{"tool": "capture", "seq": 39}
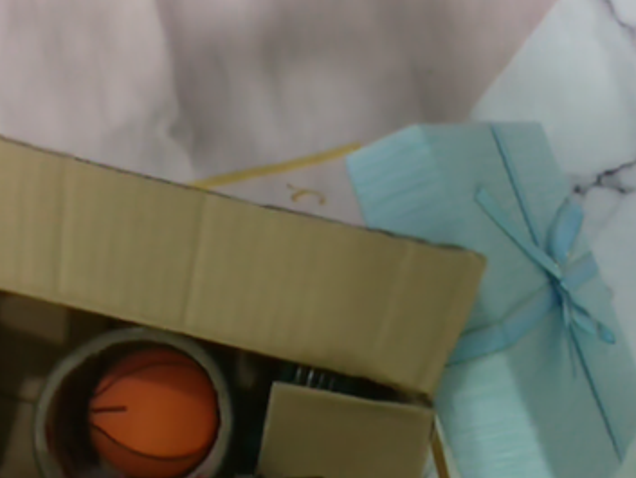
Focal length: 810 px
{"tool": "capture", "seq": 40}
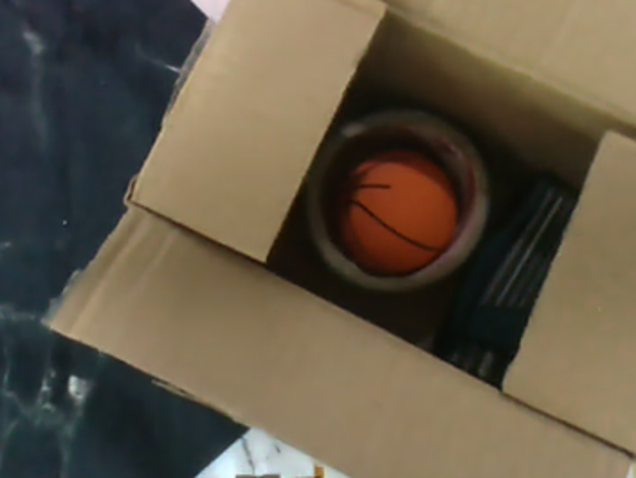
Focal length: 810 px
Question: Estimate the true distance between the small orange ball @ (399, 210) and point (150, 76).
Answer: Straight line: 6.3 inches.

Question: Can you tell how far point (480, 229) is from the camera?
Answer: Roughly 15.2 inches.

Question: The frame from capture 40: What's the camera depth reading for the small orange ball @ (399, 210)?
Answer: Around 15.2 inches.

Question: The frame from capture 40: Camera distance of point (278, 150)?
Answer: Point (278, 150) sits about 11.6 inches away.

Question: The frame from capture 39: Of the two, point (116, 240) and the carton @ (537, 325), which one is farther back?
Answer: The carton @ (537, 325) is further away.

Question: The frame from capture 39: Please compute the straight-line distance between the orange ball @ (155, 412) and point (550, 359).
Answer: Straight line: 6.6 inches.

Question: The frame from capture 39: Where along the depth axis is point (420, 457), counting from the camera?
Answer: Approximately 10.8 inches.

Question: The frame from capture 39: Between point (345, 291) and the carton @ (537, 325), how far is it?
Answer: Roughly 3.4 inches.

